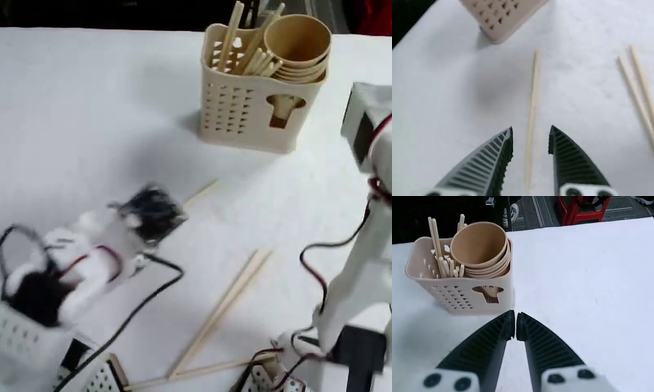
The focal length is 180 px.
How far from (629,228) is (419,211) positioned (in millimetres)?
771

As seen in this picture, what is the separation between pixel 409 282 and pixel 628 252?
1.765ft

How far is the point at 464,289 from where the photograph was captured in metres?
0.284

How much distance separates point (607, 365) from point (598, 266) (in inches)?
8.98

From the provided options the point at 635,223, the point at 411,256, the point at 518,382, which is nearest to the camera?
the point at 411,256

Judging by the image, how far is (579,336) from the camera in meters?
0.374

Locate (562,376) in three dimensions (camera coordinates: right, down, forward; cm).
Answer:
(1.5, 3.4, 7.7)

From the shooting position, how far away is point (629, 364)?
1.150 ft

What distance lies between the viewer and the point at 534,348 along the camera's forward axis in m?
0.100

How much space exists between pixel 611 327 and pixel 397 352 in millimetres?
427

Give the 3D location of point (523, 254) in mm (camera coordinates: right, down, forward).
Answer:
(-9, -100, 467)

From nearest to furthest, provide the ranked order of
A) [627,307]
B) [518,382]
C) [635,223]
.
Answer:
[518,382] < [627,307] < [635,223]

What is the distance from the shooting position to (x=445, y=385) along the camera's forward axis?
0.070 m

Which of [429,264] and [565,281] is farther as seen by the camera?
[565,281]

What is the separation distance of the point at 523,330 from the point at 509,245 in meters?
0.173

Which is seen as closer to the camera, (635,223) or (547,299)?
(547,299)

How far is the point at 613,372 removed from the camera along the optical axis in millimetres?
344

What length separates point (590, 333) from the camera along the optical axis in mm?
377

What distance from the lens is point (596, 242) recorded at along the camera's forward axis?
1.599 ft

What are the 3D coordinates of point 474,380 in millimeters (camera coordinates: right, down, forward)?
(-21, 34, 72)

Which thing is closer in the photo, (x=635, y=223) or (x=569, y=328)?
(x=569, y=328)

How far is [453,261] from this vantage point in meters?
0.226

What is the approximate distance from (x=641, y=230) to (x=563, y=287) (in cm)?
29.3
